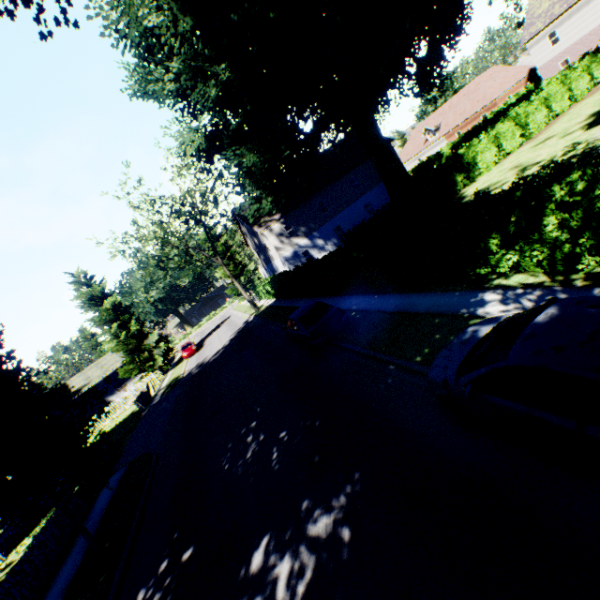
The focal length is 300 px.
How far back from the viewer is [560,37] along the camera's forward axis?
35.3m

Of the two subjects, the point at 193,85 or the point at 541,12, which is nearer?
the point at 193,85

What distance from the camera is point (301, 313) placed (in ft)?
42.1

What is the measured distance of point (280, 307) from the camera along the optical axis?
2695 cm

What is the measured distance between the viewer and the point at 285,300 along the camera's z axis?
28500 millimetres

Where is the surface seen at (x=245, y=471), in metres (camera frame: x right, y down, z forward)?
(-1.52, 4.75, 8.32)

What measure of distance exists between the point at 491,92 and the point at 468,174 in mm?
36647

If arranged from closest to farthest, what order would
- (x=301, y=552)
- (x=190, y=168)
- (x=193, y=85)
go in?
(x=301, y=552), (x=193, y=85), (x=190, y=168)

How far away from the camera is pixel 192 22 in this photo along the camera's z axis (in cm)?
1667

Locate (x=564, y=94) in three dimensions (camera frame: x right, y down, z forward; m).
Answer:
(20.00, -15.54, 22.66)

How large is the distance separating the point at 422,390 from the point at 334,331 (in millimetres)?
5250

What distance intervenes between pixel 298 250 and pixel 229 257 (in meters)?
20.0

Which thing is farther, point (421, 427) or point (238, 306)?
point (238, 306)

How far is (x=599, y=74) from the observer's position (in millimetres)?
23359

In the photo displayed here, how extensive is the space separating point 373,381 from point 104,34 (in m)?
24.5

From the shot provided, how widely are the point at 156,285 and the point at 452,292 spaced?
233 ft

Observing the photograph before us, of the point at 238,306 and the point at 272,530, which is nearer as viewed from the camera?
the point at 272,530

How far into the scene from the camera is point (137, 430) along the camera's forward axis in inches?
820

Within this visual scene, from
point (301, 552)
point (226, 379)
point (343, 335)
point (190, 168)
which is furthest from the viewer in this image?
point (190, 168)

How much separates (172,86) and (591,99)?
2893cm

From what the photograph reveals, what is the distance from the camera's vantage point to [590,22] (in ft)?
108

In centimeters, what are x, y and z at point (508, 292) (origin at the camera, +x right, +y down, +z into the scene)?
(531, -20, 764)

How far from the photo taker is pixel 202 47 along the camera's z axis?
18.0 m
